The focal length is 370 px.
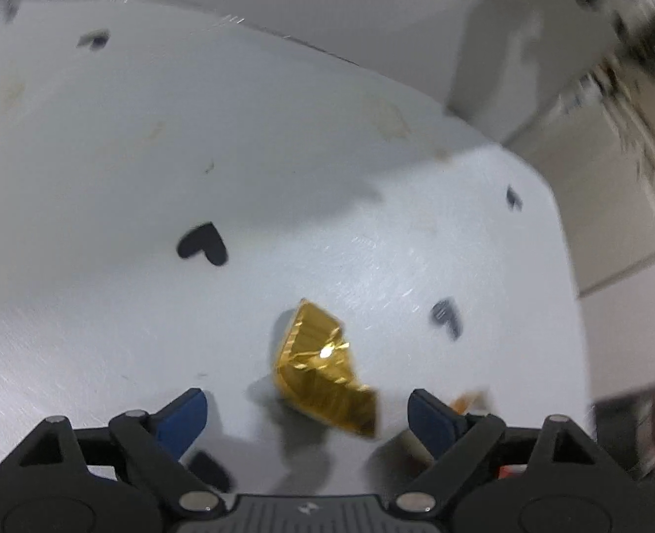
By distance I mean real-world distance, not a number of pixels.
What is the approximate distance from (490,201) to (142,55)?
1.022 ft

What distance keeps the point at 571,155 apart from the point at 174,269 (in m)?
1.92

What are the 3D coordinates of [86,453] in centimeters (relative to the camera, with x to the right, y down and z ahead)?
(-6.5, 4.9, 7.4)

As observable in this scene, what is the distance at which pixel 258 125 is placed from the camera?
0.736 feet

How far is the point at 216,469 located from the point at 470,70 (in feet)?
1.29

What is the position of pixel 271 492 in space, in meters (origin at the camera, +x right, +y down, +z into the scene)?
(-0.024, 0.097, 0.136)

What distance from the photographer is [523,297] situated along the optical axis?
10.78 inches

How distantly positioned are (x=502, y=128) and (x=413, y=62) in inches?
5.19

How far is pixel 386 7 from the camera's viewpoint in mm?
273

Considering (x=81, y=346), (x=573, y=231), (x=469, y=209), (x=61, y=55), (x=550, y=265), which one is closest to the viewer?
(x=81, y=346)

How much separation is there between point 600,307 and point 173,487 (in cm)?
153.3

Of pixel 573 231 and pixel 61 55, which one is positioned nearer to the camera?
pixel 61 55

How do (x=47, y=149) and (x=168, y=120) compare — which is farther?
(x=168, y=120)

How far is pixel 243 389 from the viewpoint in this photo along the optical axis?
0.15 metres

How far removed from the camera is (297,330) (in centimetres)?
17.0

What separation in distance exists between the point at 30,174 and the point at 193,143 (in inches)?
3.83

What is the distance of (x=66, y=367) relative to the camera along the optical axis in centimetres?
12.1

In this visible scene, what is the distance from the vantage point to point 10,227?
0.13 metres

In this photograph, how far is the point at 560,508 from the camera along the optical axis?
1.84 inches

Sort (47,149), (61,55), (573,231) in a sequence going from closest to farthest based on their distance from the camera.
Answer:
(47,149) → (61,55) → (573,231)

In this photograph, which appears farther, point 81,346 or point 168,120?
point 168,120

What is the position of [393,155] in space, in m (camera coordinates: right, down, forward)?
(0.051, -0.086, 0.271)

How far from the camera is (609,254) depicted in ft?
3.83
